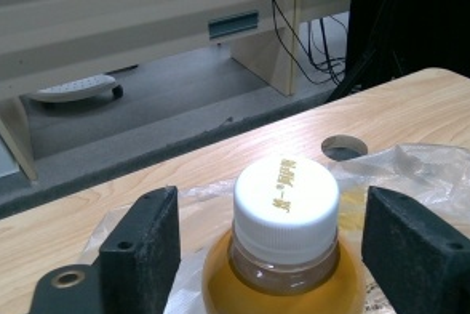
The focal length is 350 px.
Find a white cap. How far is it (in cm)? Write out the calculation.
Position in the image: (285, 186)
Edge pixels: (286, 156), (286, 263)
Span in the image = 263 - 156 = 107 px
Physical span ≈ 3.2 cm
Distance from the camera = focal length × physical span / span in the image = 350 × 3.2 / 107 = 10.5 cm
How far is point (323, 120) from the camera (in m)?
0.420
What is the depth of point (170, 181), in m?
0.357
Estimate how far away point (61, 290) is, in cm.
6.2
